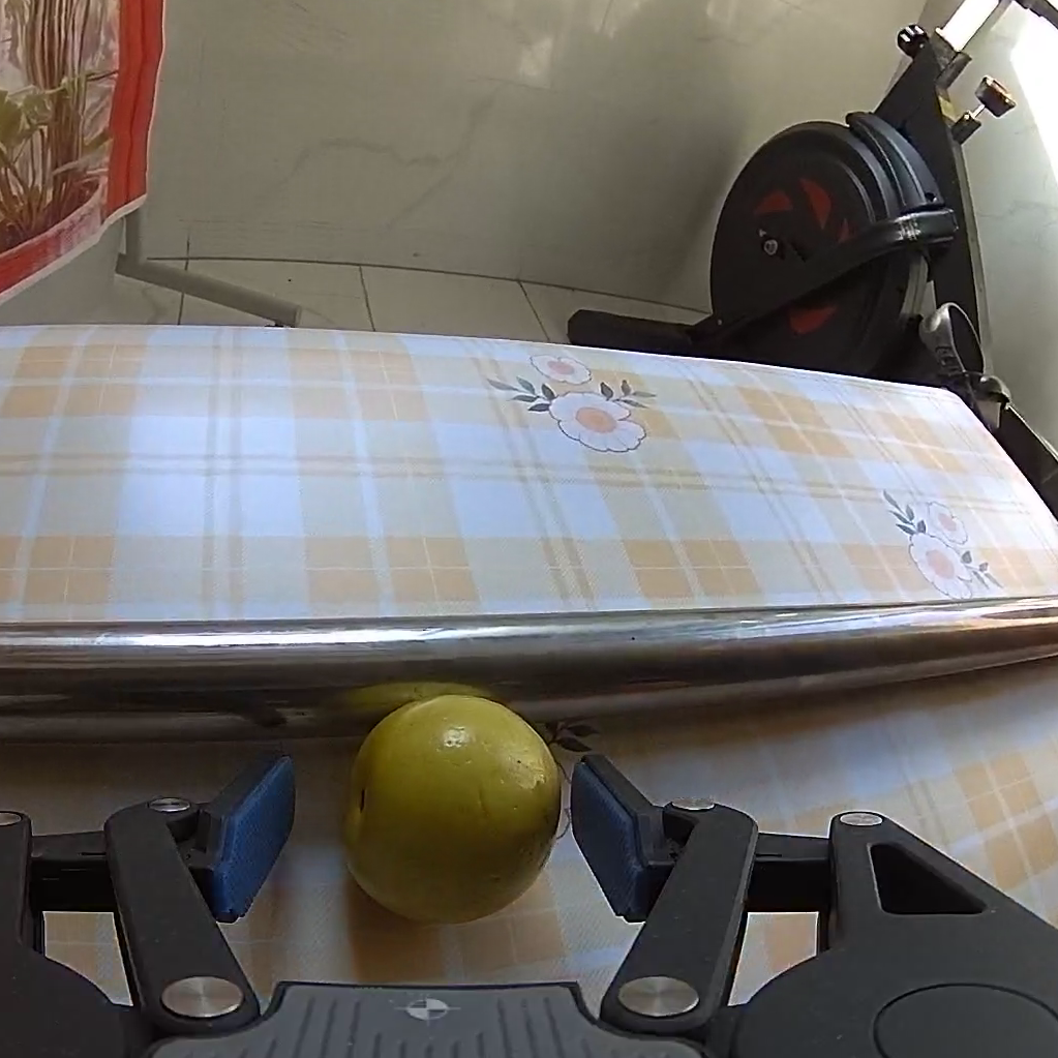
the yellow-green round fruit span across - 0.04 m
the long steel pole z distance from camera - 0.16 m
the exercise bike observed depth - 0.89 m
